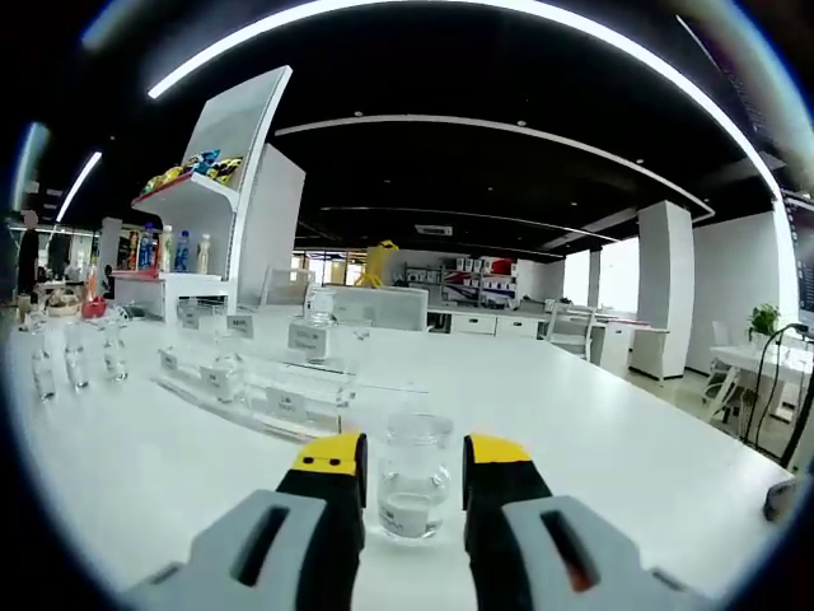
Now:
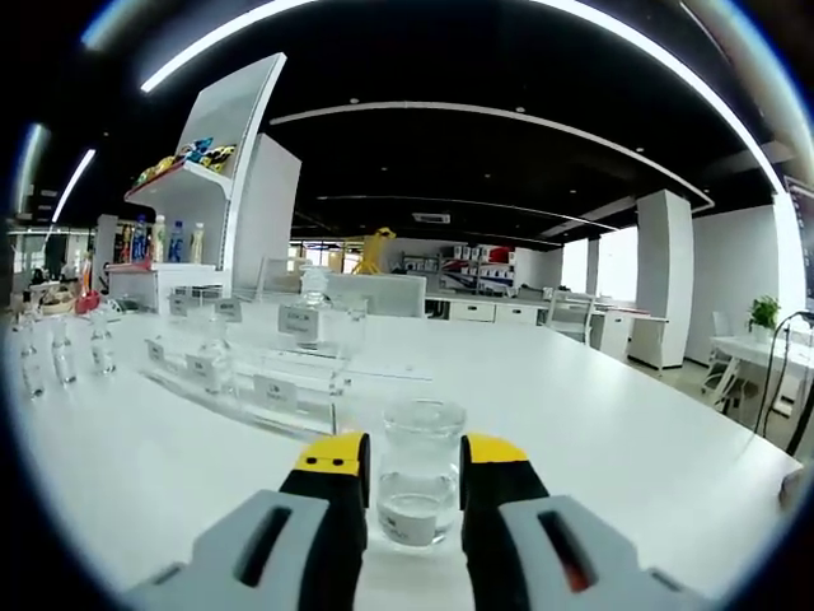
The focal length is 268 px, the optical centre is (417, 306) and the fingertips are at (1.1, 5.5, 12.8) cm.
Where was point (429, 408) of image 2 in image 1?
[425, 420]
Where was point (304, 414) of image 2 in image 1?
[312, 423]
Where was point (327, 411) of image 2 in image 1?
[333, 421]
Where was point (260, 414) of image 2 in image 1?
[269, 422]
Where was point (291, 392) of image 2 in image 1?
[301, 403]
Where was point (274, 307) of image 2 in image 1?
[284, 325]
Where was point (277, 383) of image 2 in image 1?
[289, 395]
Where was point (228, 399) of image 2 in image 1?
[240, 408]
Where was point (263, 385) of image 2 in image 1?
[275, 396]
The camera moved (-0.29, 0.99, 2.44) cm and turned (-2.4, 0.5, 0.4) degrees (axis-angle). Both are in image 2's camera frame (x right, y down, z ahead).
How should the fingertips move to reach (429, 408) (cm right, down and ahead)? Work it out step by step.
Same point in image 1: (425, 420)
Lens distortion: small
Corrected for the turn = (425, 420) rotated by (2.4, -0.5, -0.4) degrees = (423, 407)
Shift in x = 423 - 429 = -6 px, too small to triangulate
Depth by eye: about 11.6 cm
Right of the camera: about 0.5 cm
Down from the camera: about 4.7 cm
From the fingertips = (right, down, depth) - fingertips = (0.5, 4.7, 11.6) - (1.1, 5.5, 12.8) = (-0.6, -0.8, -1.2) cm
Between the fingers? yes
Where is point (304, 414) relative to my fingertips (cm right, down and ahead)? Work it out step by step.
Same point in image 1: (312, 423)
Lens distortion: too large to triangulate
Depth by eye: about 21.9 cm
Right of the camera: about -10.5 cm
Down from the camera: about 10.1 cm
From the fingertips = (right, down, depth) - fingertips = (-10.5, 10.1, 21.9) - (1.1, 5.5, 12.8) = (-11.6, 4.6, 9.1) cm
Between the fingers? no
